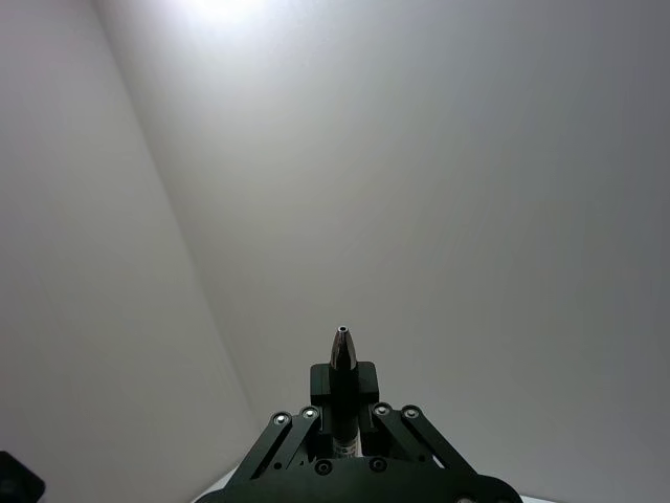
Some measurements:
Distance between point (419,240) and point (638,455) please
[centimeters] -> 35.2 cm
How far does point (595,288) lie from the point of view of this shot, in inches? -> 17.4 in
